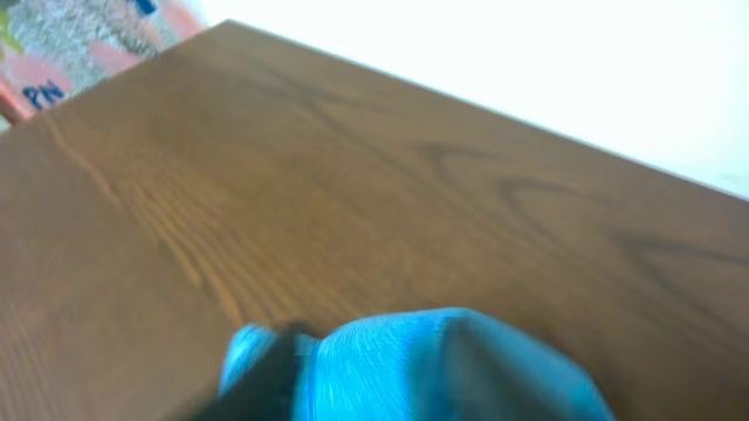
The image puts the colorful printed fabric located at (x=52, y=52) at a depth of seventy-one centimetres.
